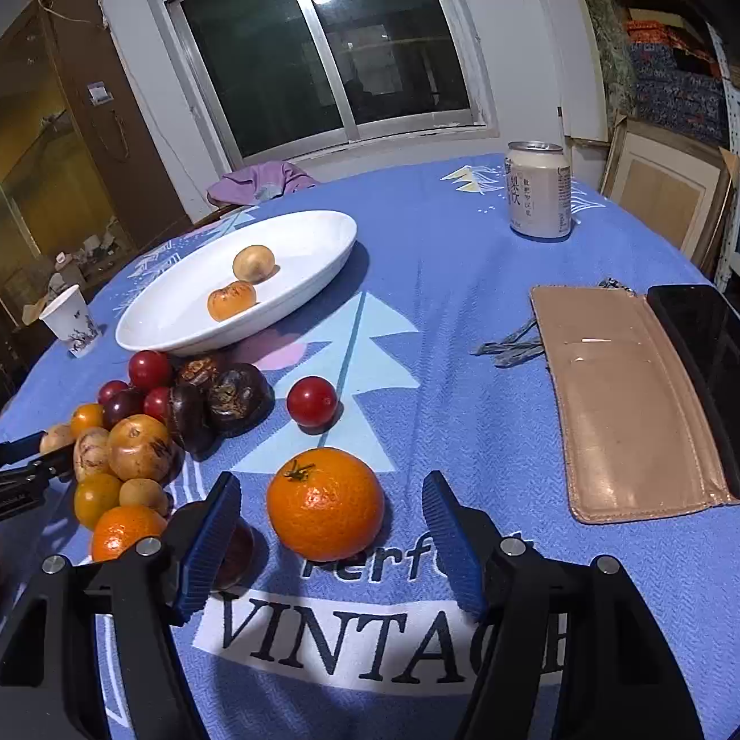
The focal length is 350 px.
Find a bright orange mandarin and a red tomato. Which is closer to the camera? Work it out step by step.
Bright orange mandarin: pixel (325, 499), depth ≈ 11.8 cm
Red tomato: pixel (309, 399), depth ≈ 17.8 cm
Comparison: 11.8 < 17.8
Closer: bright orange mandarin
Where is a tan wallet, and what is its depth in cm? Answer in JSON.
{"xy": [616, 340], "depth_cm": 15.6}
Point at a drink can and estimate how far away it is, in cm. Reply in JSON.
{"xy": [537, 171], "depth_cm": 21.8}
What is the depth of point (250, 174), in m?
1.033
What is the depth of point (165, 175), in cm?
121.1
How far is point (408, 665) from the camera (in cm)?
9.1
